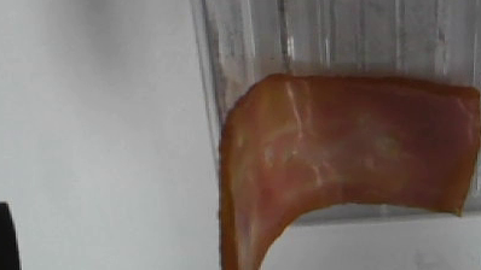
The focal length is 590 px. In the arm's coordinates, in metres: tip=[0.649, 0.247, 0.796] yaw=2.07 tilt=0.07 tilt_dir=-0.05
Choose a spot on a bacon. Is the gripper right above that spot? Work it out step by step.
Bacon: pixel (309, 144)
Going straight down, the gripper lands at: (255, 151)
Gap right in the picture ≈ 0.015 m
Gap up in the picture ≈ -0.009 m
Picture right, in the arm's axes = (cos(yaw), sin(yaw)) = (cos(2.07), sin(2.07)) = (-0.479, 0.878)
Picture up, in the arm's axes = (-sin(yaw), cos(yaw)) = (-0.878, -0.479)
Move = gap right × picture right + gap up × picture up = 0.015 × (-0.479, 0.878) + (-0.009) × (-0.878, -0.479) = (0.001, 0.017) m
Goal = tip + move = (0.649, 0.247) + (0.001, 0.017) = (0.650, 0.264) m
Length of the move = √(0.001² + 0.017²) = 0.017 m
Lined up (within 0.02 m)? 0.017 < 0.02, so yes
